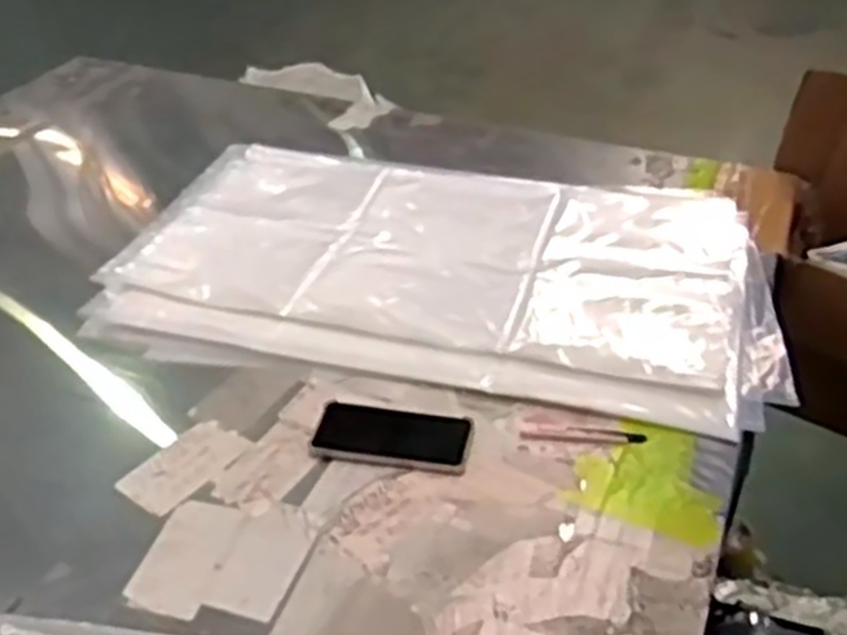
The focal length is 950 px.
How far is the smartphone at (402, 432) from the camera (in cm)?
100.3
